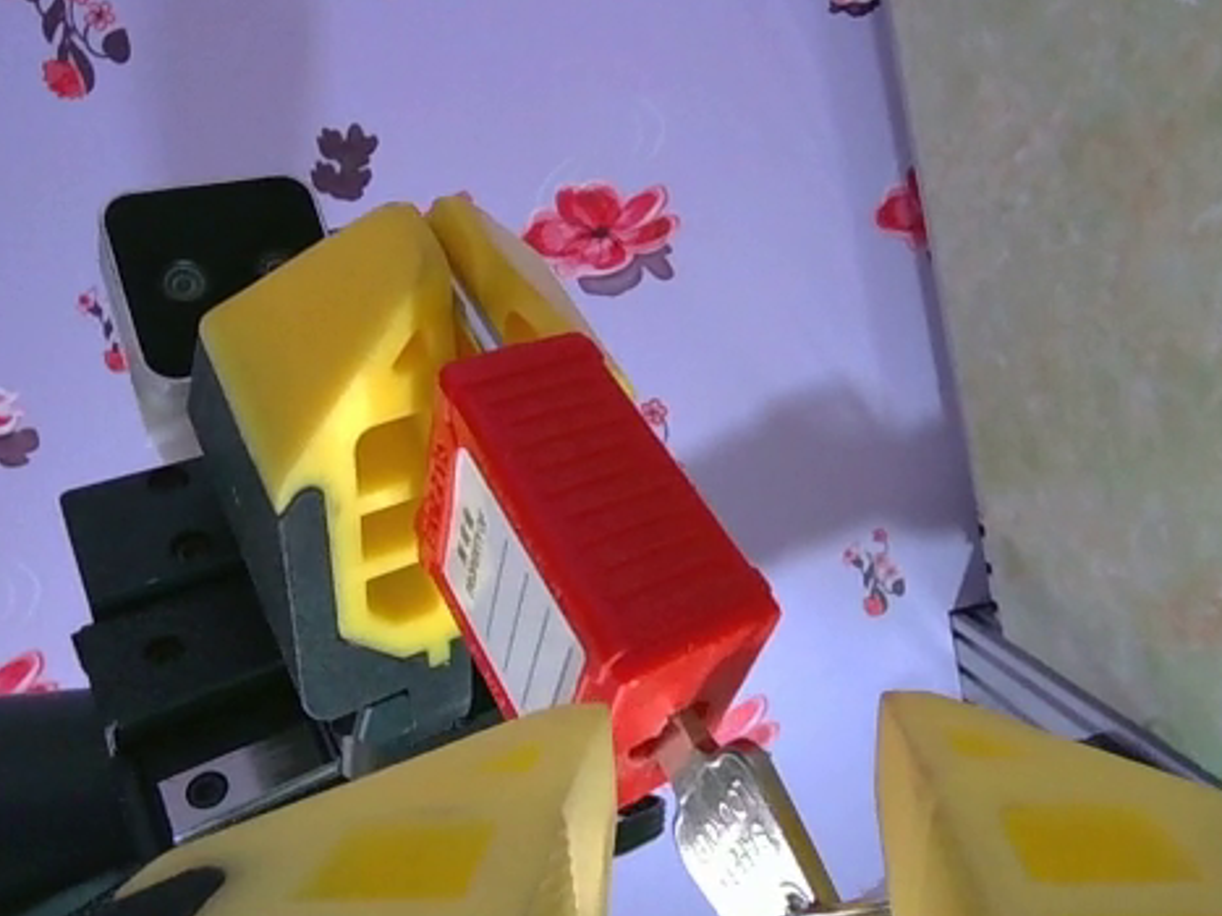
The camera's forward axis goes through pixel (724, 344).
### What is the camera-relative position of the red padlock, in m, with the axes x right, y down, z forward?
-0.013, 0.023, 0.102

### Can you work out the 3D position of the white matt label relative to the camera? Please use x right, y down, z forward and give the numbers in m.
-0.022, 0.033, 0.112

